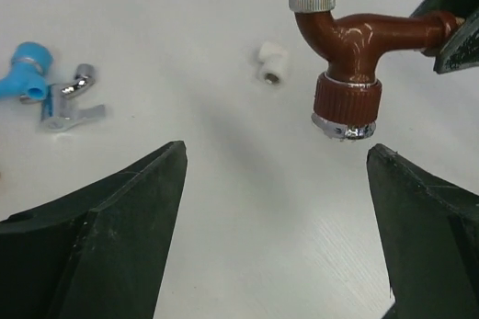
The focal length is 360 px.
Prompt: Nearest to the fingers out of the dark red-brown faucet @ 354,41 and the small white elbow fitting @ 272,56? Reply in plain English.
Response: My pick is the dark red-brown faucet.

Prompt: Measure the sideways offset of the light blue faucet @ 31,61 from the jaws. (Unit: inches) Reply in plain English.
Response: Best guess: 10.9 in to the left.

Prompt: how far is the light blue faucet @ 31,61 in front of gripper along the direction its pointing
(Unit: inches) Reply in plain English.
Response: Approximately 8.5 in.

